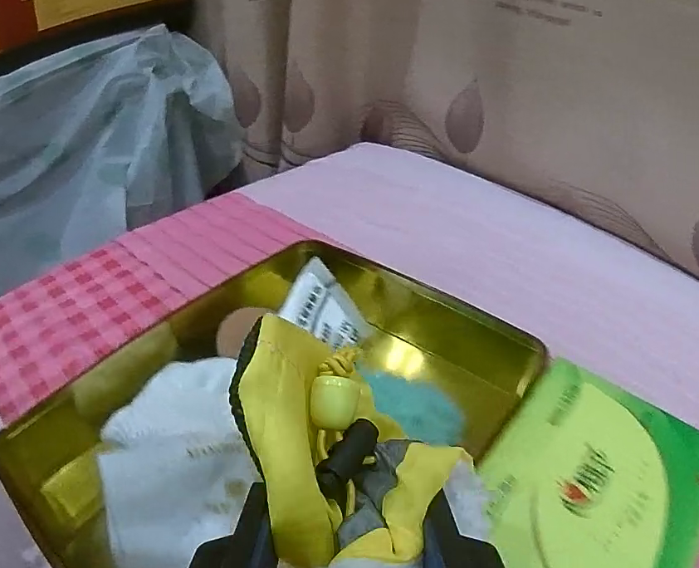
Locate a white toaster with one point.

not in this picture

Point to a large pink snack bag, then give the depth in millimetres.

large pink snack bag not found

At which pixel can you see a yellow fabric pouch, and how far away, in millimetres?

291,444, 112 millimeters

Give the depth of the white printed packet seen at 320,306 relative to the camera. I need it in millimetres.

298

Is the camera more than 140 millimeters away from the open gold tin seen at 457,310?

yes

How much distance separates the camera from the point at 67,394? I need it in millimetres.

229

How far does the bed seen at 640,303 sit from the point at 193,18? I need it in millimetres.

865

